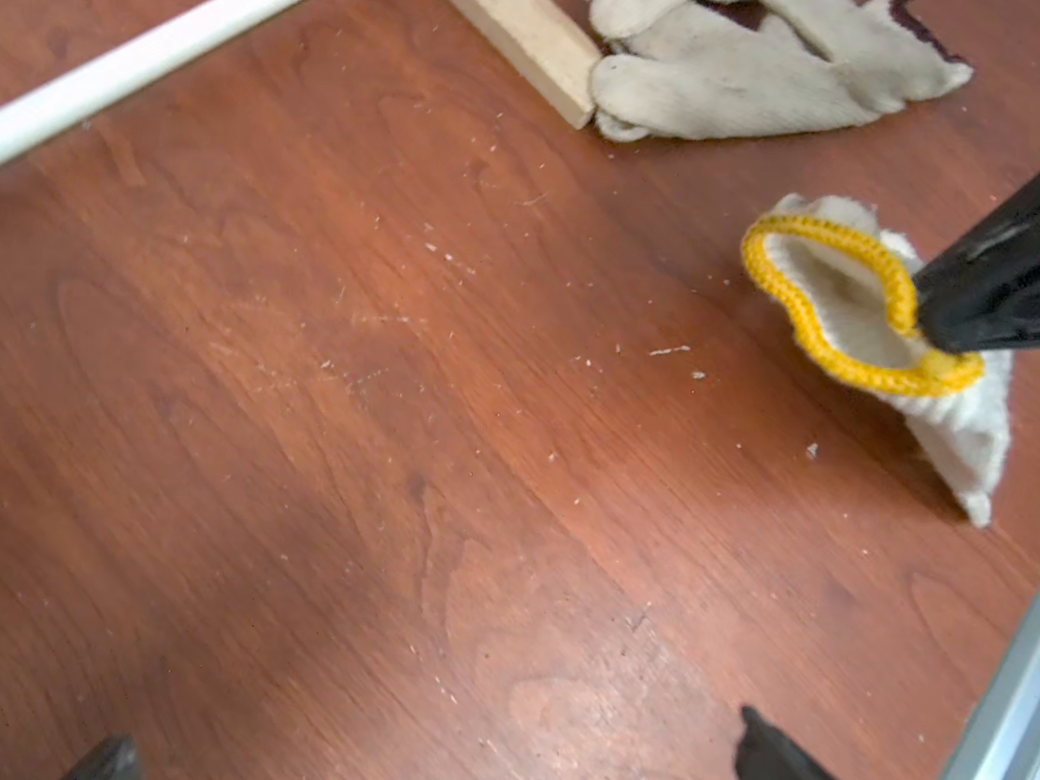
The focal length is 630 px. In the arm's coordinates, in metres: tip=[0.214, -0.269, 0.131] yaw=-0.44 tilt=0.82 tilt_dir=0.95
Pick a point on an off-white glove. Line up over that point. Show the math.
Off-white glove: pixel (832, 64)
Going straight down, the gripper lands at: (382, 684)
Gap right in the image: about 0.209 m
Gap up in the image: about 0.258 m
Image right, in the arm's axes = (cos(yaw), sin(yaw)) = (cos(-0.44), sin(-0.44)) = (0.905, -0.426)
Image up, in the arm's axes = (-sin(yaw), cos(yaw)) = (0.426, 0.905)
Move = gap right * image right + gap up * image up = 0.209 * (0.905, -0.426) + 0.258 * (0.426, 0.905) = (0.299, 0.144) m
New position = tip + move = (0.214, -0.269) + (0.299, 0.144) = (0.513, -0.125) m
Distance to move = sqrt(0.299^2 + 0.144^2) = 0.332 m
Lined up already (within 0.02 m)? 0.332 >= 0.02, so no
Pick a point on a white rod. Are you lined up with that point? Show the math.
White rod: pixel (9, 131)
Going straight down, the gripper lands at: (382, 684)
Gap right in the image: about -0.136 m
Gap up in the image: about 0.171 m
Image right, in the arm's axes = (cos(yaw), sin(yaw)) = (cos(-0.44), sin(-0.44)) = (0.905, -0.426)
Image up, in the arm's axes = (-sin(yaw), cos(yaw)) = (0.426, 0.905)
Move = gap right * image right + gap up * image up = -0.136 * (0.905, -0.426) + 0.171 * (0.426, 0.905) = (-0.050, 0.213) m
New position = tip + move = (0.214, -0.269) + (-0.050, 0.213) = (0.164, -0.056) m
Distance to move = sqrt((-0.050)^2 + 0.213^2) = 0.219 m
Lined up (within 0.02 m)? 0.219 >= 0.02, so no
